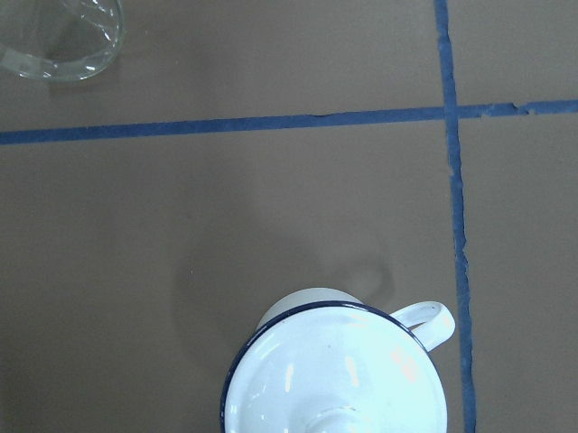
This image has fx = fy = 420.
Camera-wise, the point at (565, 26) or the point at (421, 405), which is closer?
The point at (421, 405), I think.
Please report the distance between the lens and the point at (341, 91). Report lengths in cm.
Somewhere near 29 cm.
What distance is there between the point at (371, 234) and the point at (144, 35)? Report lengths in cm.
The distance is about 21 cm.
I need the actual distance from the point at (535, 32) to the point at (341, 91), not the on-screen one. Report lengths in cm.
Estimated: 14 cm.
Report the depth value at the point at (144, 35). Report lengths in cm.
Close to 30 cm.
